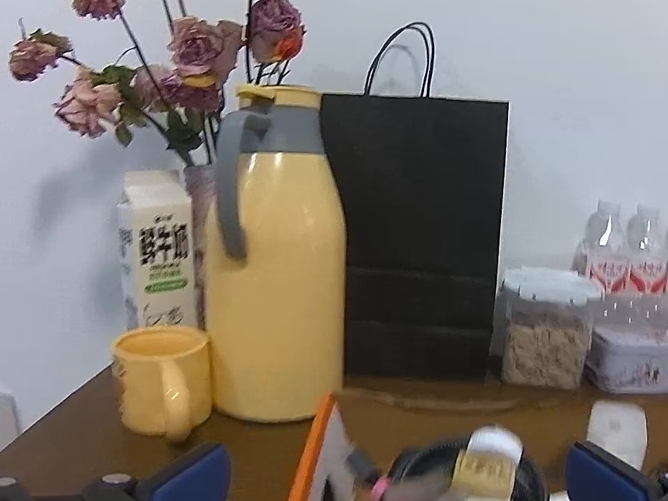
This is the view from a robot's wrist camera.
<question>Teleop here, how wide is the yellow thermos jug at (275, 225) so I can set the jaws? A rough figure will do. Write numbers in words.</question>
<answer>five inches</answer>
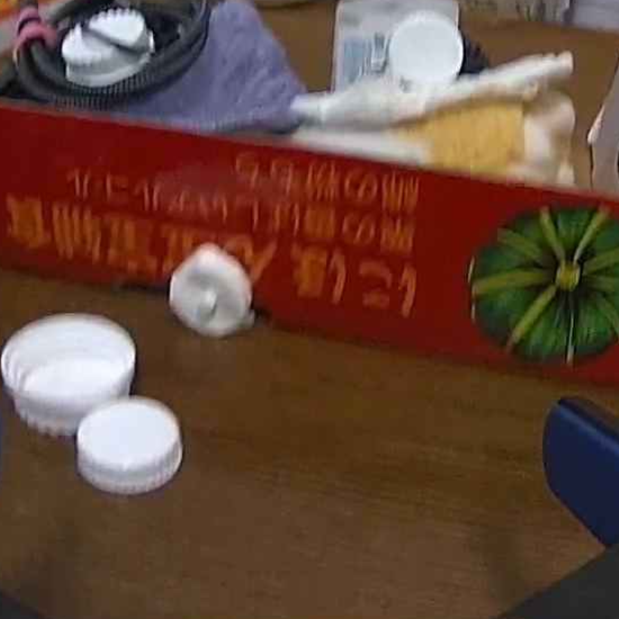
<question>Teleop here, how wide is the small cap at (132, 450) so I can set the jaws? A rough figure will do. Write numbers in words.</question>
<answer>one inch</answer>
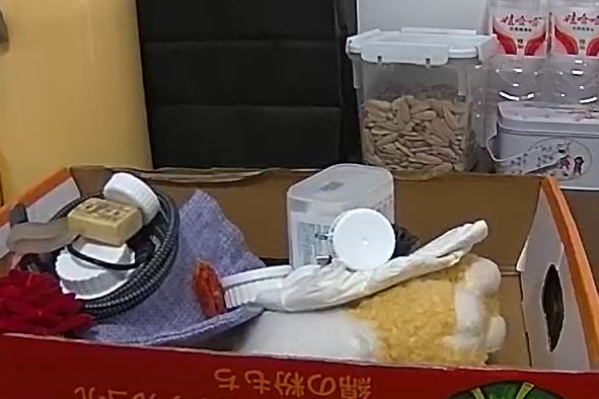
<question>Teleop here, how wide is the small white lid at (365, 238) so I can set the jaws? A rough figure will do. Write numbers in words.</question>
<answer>one inch</answer>
